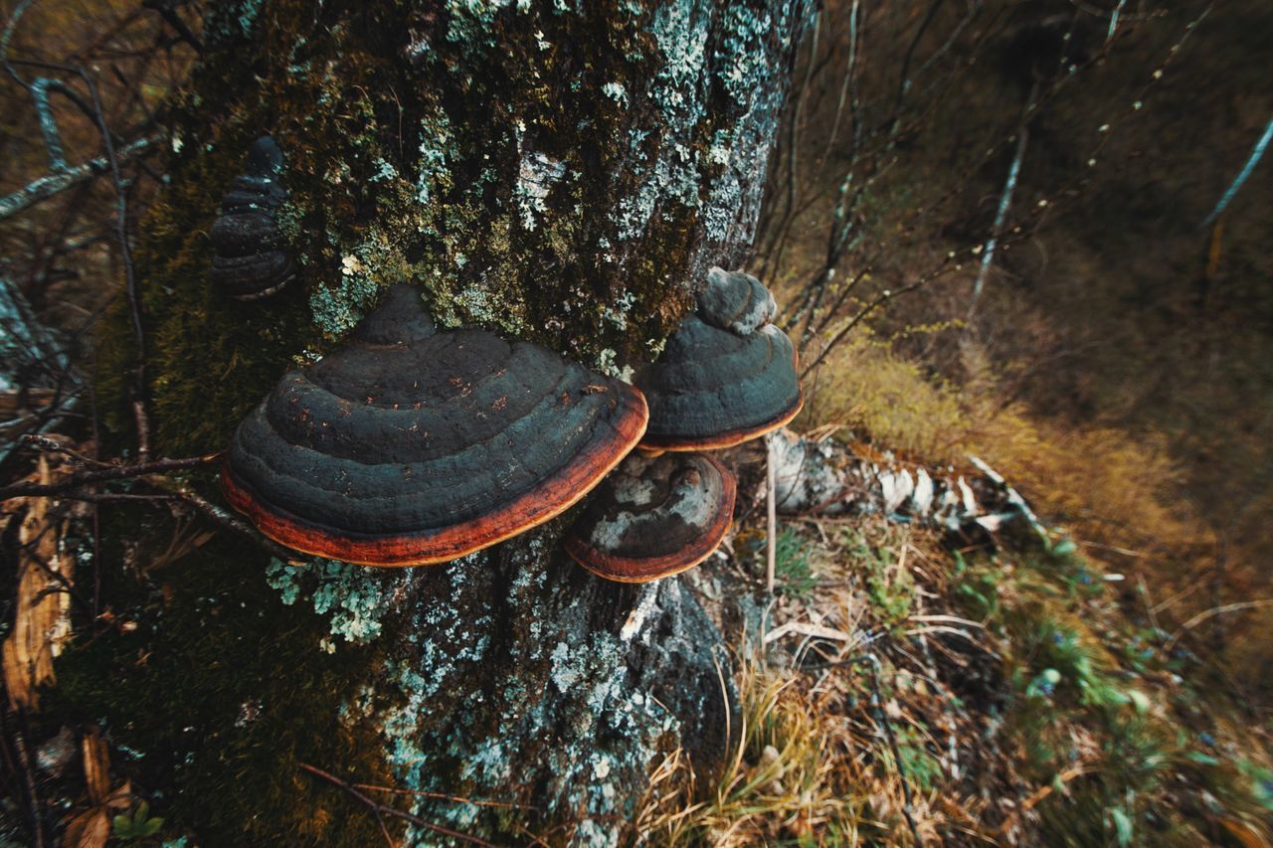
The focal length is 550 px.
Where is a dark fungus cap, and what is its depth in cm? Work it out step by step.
Position in the image: (424, 442)
Edges: (222, 472), (645, 412)
Apparent size = √((645 − 222)² + (472 − 412)²) = 427 px
Actual size ≈ 23.0 cm
Depth = focal length × actual size / apparent size = 550 × 23.0 / 427 = 29.6 cm
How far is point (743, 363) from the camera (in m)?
0.400
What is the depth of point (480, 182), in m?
0.341
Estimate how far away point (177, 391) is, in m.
0.388
